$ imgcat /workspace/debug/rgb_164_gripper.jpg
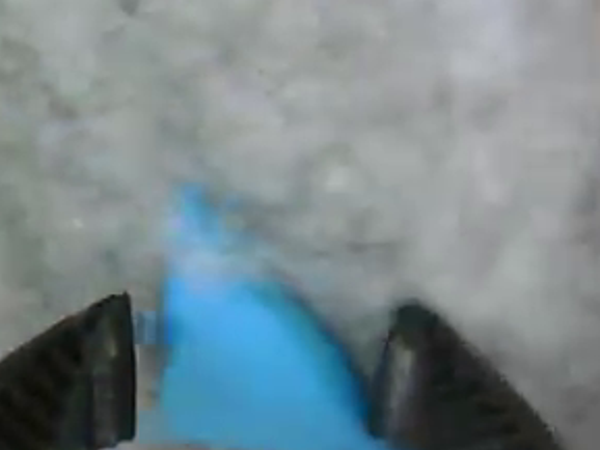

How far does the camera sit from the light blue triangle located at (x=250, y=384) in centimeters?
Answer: 12.2 cm
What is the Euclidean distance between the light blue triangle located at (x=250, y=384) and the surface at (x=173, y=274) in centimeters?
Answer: 1.7 cm
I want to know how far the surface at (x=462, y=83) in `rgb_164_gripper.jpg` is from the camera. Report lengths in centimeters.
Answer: 10.5 cm
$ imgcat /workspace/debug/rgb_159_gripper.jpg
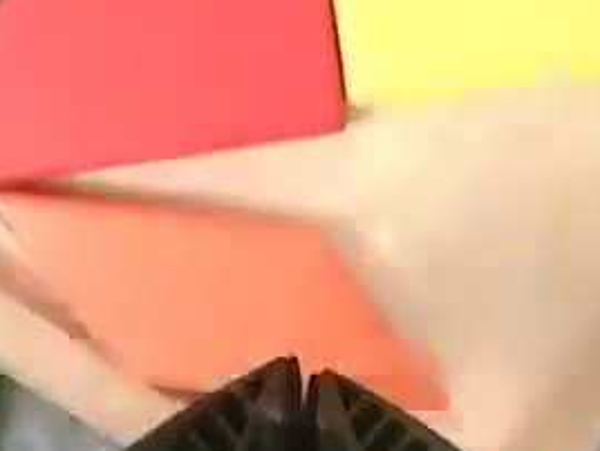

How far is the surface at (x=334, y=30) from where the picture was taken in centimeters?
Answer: 14.5 cm
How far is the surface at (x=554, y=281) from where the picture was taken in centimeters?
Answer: 15.8 cm
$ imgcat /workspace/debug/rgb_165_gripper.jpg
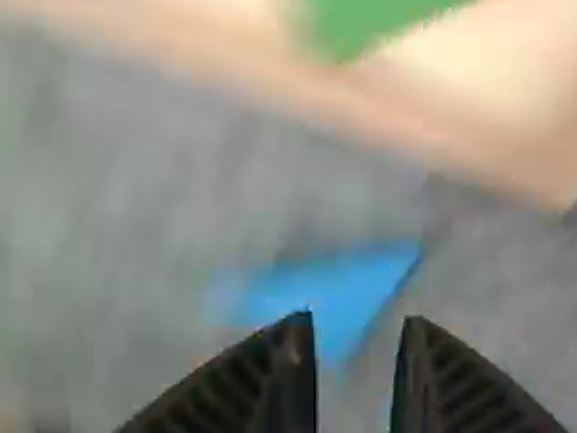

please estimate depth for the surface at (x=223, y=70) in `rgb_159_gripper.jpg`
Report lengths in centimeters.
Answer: 14.5 cm
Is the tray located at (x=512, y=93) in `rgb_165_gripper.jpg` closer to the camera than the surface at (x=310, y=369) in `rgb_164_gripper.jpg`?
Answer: no
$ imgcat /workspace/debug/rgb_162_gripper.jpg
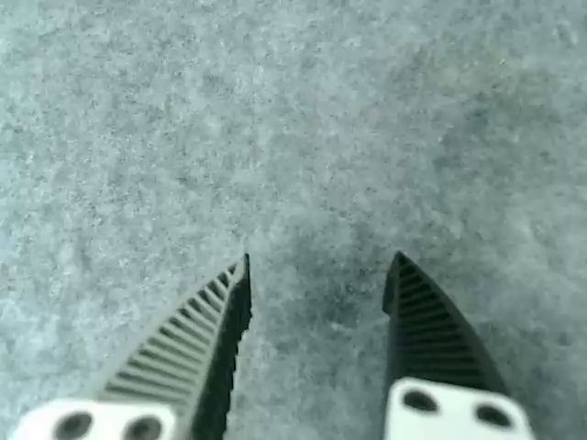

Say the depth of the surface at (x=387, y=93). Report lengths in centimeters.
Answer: 16.2 cm
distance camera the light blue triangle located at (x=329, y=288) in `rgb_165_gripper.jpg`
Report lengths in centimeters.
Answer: 17.6 cm
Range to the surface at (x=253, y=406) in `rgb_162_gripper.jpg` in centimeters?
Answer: 14.6 cm
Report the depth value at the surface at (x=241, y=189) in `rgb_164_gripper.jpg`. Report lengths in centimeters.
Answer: 11.4 cm
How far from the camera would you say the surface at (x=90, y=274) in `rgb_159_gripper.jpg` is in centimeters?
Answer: 15.4 cm
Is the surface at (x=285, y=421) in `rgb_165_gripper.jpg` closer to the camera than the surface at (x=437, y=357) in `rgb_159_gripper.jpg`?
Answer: yes
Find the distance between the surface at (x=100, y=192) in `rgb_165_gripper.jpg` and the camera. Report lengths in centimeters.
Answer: 18.0 cm
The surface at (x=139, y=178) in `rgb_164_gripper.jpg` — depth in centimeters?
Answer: 11.5 cm
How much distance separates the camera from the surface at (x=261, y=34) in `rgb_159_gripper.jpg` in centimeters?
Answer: 14.4 cm
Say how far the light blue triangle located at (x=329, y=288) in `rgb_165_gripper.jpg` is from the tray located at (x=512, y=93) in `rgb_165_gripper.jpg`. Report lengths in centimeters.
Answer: 5.7 cm
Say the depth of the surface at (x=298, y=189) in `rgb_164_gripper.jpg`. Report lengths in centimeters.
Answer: 11.3 cm
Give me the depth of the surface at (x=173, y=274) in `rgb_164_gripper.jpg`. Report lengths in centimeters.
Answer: 12.0 cm
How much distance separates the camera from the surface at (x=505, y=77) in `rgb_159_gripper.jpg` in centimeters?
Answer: 14.5 cm
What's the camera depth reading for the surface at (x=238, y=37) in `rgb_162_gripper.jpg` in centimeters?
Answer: 17.4 cm
